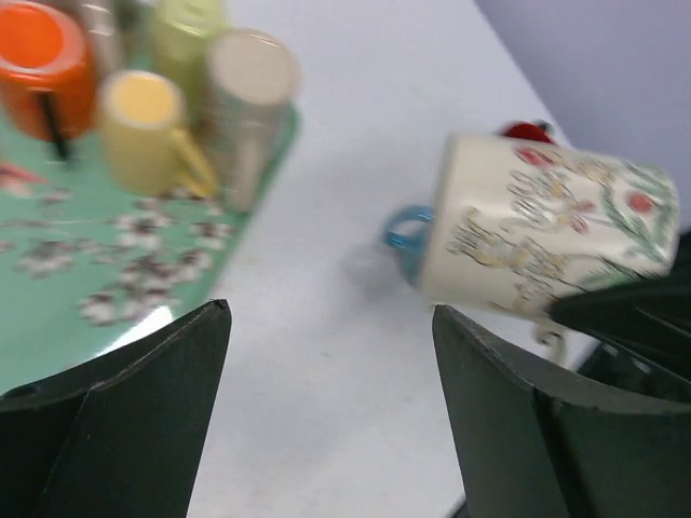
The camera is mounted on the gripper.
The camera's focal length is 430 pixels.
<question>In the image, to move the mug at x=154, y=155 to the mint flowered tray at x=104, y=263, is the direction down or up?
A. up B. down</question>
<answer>B.</answer>
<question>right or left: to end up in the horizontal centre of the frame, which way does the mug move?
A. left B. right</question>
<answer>B.</answer>
